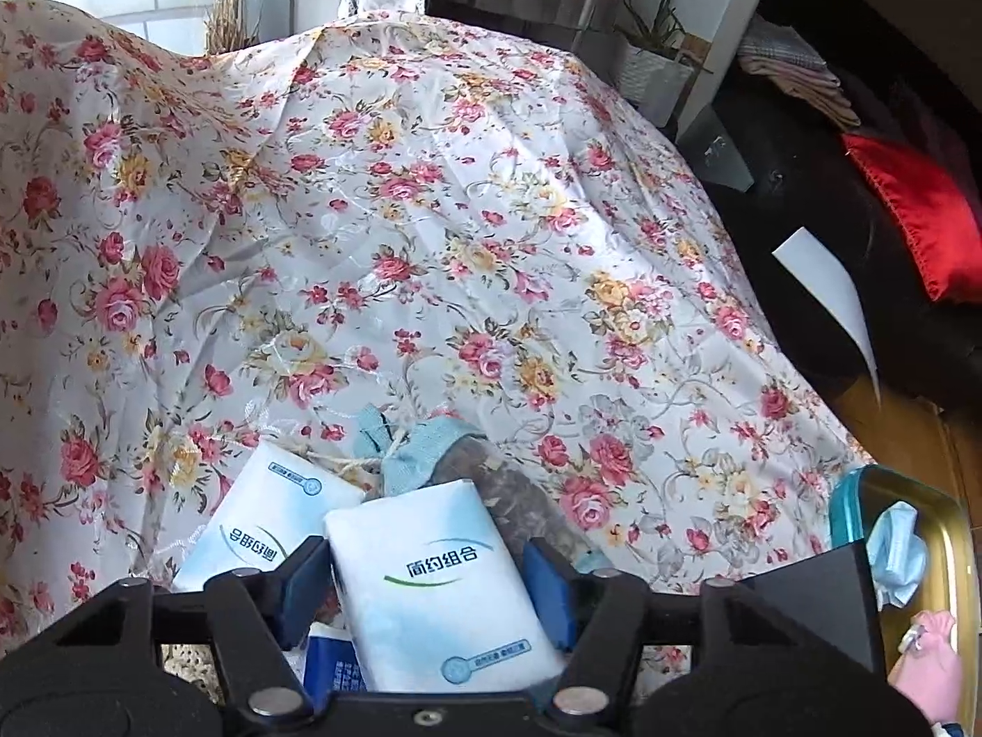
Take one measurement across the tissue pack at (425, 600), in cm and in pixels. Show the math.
Real span ≈ 4.4 cm
Opposite edges: (349, 621), (519, 575)
Span in pixels = √((519 − 349)² + (621 − 575)²) = 176 px
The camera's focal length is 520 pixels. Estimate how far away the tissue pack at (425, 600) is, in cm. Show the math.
Distance from the camera = focal length × real span ÷ span in pixels = 520 × 4.4 ÷ 176 = 13.0 cm
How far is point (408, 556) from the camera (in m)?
0.131
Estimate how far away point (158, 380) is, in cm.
22.3
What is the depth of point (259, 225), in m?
0.270
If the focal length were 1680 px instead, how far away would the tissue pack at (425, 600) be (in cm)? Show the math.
Distance from the camera = focal length × real span ÷ span in pixels = 1680 × 4.4 ÷ 176 = 42.0 cm
